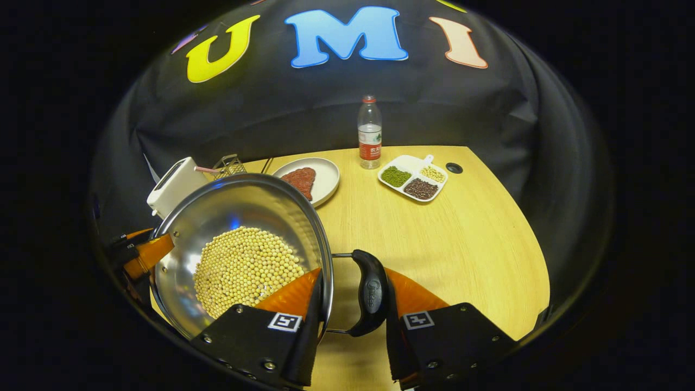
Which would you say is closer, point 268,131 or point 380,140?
point 380,140

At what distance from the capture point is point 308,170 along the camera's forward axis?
0.478 meters

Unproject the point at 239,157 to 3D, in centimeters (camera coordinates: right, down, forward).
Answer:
(-44.7, -19.8, 59.1)

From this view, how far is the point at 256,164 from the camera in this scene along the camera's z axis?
1.940 ft

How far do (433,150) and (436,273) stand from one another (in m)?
0.466

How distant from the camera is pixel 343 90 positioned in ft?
1.408

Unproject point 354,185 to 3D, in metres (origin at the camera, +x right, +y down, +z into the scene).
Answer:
(0.016, -0.043, 0.450)

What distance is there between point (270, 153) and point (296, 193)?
0.537 m

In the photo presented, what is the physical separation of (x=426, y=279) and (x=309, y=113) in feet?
1.924

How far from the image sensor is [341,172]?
1.619 ft

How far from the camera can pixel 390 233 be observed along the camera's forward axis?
1.098ft

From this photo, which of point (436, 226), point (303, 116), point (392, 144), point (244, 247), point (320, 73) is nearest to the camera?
point (244, 247)

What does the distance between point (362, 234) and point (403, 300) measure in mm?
258

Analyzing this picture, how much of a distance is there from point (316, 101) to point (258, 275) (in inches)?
20.91

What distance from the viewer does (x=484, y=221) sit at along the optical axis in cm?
30.5

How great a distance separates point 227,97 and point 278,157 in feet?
1.136

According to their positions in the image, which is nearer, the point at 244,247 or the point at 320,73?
the point at 244,247

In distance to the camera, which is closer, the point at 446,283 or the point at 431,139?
the point at 446,283

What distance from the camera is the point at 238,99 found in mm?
399

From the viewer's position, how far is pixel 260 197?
0.658 feet

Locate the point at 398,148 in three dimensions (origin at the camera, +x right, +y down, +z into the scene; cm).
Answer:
(17.5, -20.3, 56.4)

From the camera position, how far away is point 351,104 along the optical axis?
1.527 ft

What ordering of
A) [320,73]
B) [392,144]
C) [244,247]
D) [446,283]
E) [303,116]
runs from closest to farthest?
[244,247]
[446,283]
[320,73]
[303,116]
[392,144]
